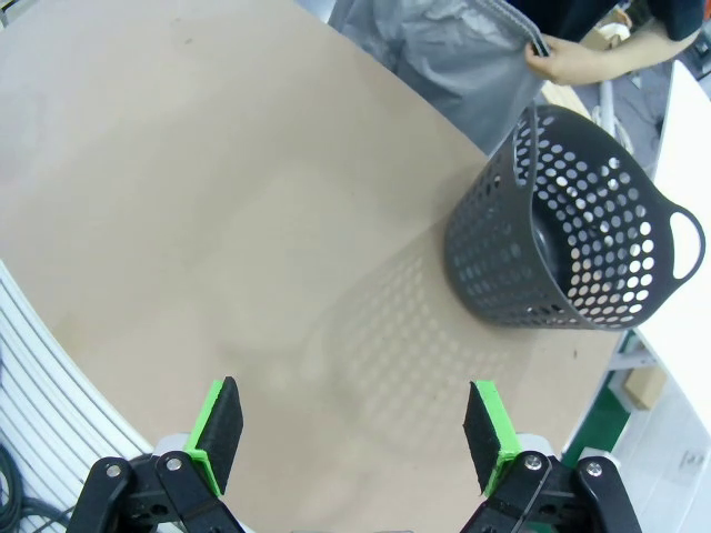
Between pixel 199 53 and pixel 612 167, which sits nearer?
pixel 612 167

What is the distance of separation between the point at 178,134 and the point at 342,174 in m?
0.22

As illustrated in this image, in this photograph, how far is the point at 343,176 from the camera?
0.51 meters

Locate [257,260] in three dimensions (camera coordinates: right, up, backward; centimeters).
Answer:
(-11.4, 2.0, -45.5)

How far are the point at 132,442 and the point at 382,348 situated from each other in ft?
1.27

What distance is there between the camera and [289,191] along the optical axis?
48.3cm

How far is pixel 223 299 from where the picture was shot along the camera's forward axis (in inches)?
17.19

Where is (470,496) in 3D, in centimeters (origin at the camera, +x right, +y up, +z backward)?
(14.6, -28.2, -45.5)

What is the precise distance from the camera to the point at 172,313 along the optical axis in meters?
0.42

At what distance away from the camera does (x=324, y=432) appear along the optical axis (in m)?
0.43

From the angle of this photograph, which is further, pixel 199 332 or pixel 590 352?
pixel 590 352

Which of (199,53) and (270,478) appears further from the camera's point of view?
(199,53)

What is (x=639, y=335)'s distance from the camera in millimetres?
590

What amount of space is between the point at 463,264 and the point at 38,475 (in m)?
0.70

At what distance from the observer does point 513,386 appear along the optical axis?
1.641 feet

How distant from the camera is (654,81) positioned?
7.440 ft

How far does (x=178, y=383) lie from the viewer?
405 mm

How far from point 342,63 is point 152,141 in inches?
11.62

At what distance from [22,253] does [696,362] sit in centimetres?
116.6

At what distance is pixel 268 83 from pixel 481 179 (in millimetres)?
324

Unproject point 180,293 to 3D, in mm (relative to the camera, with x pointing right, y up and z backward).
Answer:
(-198, -18, -426)
